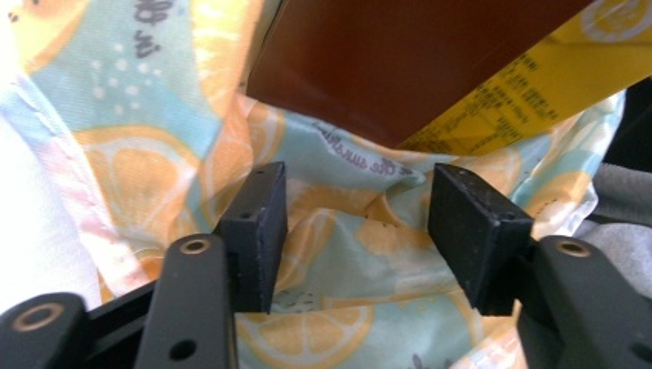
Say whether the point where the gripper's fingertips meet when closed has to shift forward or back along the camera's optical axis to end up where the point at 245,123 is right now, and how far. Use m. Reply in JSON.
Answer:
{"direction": "back", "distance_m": 0.021}

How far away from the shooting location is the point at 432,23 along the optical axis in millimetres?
71

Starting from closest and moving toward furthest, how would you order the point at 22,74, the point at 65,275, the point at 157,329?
the point at 157,329, the point at 22,74, the point at 65,275

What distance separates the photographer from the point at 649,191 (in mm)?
258

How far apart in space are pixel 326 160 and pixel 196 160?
0.125ft

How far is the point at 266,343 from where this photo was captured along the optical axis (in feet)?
0.29

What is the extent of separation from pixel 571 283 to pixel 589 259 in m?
0.01

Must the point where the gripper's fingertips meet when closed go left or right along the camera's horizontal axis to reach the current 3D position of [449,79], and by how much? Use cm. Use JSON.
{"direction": "right", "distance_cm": 2.2}

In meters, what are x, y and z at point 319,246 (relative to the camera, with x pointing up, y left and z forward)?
(-0.018, 0.002, 0.097)

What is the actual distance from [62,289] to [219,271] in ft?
0.19

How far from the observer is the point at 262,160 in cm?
9.8

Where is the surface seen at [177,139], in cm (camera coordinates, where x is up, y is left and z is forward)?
(1.1, 3.4, 7.7)

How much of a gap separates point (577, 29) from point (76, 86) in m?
0.12

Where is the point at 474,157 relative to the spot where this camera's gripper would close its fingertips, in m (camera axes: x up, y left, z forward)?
(0.011, -0.040, 0.001)

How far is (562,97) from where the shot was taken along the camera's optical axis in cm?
9.7

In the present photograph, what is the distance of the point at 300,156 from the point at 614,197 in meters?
0.31

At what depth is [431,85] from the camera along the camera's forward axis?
3.47 inches

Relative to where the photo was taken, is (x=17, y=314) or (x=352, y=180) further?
(x=352, y=180)

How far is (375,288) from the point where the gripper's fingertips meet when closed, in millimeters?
33

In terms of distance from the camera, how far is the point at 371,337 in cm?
9.2

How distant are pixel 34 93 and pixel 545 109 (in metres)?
0.13

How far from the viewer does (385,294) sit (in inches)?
4.28

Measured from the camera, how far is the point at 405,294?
9.9 centimetres

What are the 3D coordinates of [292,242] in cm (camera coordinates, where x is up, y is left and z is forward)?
(-1.7, 1.0, 9.7)

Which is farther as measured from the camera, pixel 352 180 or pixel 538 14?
pixel 352 180

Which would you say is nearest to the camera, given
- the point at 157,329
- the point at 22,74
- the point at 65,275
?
the point at 157,329

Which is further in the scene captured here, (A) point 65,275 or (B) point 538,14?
(A) point 65,275
